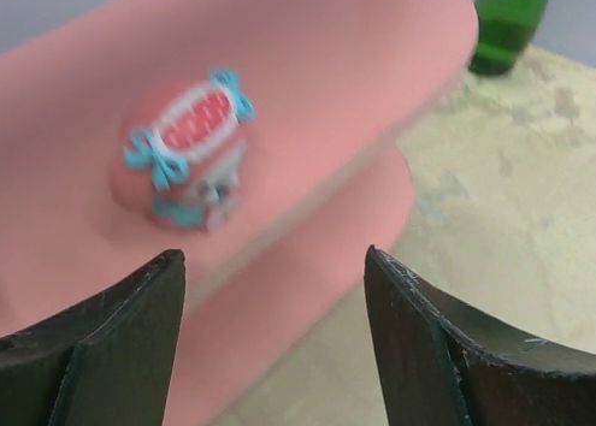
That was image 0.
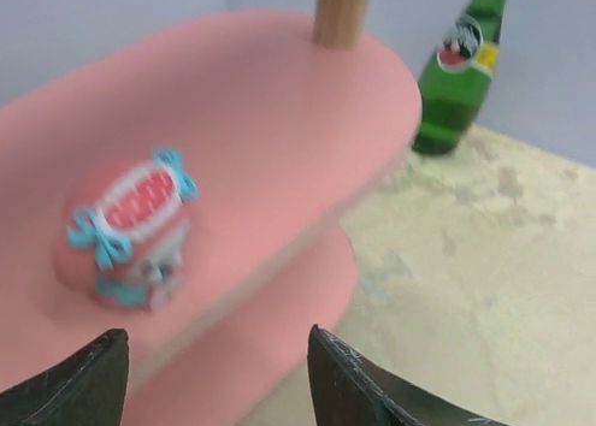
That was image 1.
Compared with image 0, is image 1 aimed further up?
yes
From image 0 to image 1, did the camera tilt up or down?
up
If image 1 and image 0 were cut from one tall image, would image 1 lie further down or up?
up
